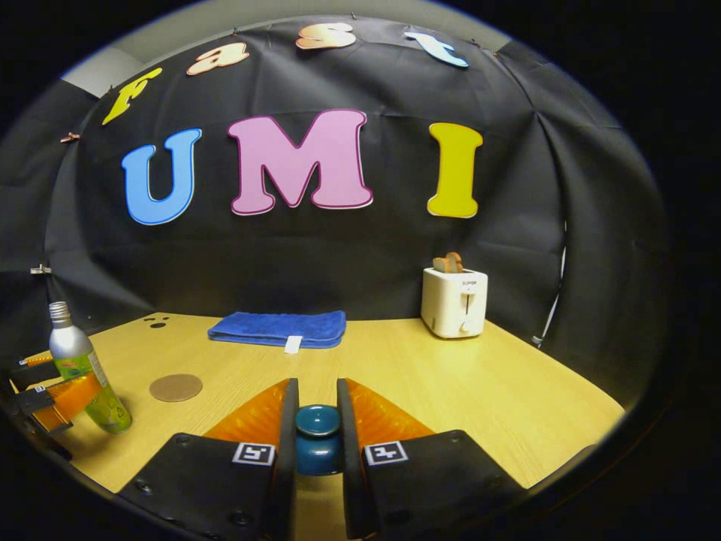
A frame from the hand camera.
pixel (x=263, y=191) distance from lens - 58.2 centimeters
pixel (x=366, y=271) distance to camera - 70.0 centimeters
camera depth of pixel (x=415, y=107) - 52.0 centimeters
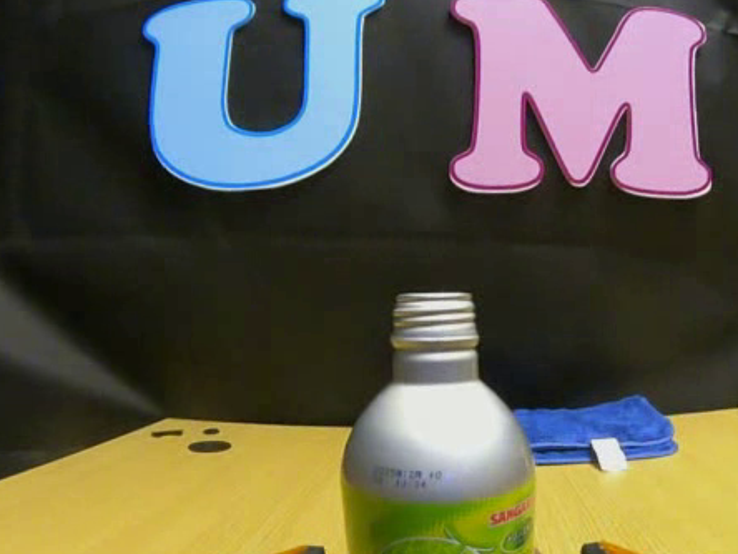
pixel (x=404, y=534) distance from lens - 12.1 centimeters
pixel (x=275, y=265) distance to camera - 64.1 centimeters
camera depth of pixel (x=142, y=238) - 64.0 centimeters
